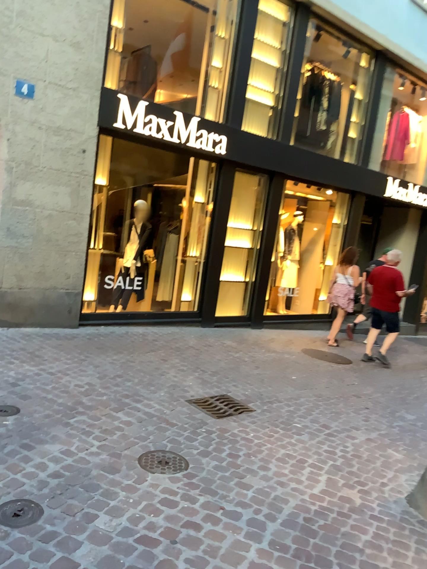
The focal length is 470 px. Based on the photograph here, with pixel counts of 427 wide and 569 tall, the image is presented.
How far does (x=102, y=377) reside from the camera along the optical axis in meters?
4.05

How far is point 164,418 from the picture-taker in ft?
11.3

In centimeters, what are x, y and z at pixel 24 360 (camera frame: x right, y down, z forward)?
(-163, 71, 411)

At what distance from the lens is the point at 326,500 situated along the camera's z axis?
101 inches

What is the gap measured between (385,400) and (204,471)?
2.67 m

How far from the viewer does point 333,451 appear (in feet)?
10.9

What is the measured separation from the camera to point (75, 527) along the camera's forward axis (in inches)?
79.8

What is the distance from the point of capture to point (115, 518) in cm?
213

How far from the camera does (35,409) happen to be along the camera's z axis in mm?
3170

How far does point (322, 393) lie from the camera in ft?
15.2

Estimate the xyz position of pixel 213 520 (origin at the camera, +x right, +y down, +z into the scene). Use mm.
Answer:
(4, 1132, 2213)

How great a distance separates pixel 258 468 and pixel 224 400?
1.24m

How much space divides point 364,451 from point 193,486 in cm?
148

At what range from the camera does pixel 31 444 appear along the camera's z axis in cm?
269

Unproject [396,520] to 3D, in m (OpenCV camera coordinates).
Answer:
(0.96, 1.26, 2.47)
